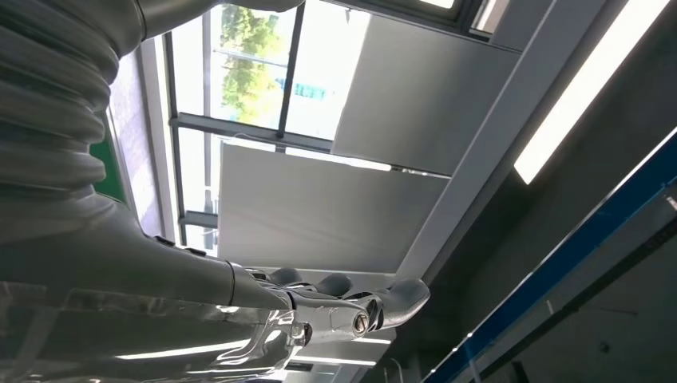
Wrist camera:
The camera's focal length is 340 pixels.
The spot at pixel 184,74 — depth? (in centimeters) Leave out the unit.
199.1
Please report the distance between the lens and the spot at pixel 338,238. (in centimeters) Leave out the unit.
250.0
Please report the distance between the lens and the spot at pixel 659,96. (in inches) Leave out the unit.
56.5
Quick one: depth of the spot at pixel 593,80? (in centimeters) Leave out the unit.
116.1
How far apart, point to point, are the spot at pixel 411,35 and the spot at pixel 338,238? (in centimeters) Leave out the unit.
139.9
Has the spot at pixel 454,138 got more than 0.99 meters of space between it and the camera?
Yes.
